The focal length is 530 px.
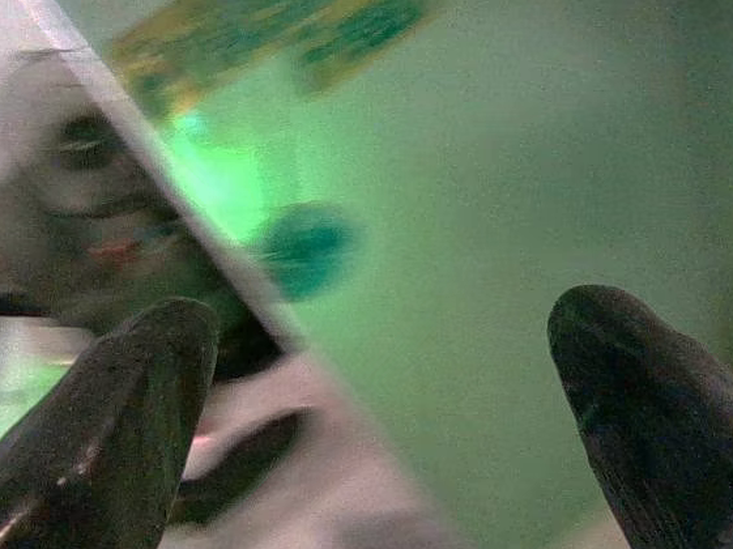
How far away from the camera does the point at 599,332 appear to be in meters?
0.085

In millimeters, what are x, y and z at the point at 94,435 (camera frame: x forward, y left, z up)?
(61, 32, -19)

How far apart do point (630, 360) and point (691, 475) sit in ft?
0.055

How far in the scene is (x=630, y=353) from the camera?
76 millimetres

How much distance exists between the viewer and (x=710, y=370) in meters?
0.070

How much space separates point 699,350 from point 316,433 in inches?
32.44

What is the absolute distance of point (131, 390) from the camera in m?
0.066

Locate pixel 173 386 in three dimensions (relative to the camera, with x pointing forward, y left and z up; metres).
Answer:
(0.075, 0.028, -0.016)

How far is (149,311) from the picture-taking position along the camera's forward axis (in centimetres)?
9.2

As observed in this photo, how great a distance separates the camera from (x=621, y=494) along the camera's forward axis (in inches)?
3.15

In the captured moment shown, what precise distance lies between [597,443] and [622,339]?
0.062 ft

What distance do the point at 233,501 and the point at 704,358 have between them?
2.882ft

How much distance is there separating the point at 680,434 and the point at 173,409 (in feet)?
0.217

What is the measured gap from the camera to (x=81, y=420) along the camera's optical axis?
0.061m

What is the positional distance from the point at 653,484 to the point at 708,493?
1.1 cm

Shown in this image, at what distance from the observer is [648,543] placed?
0.073 m

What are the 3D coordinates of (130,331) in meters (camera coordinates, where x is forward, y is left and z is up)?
(0.082, 0.037, -0.009)

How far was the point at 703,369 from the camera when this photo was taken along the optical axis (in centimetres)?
7.1
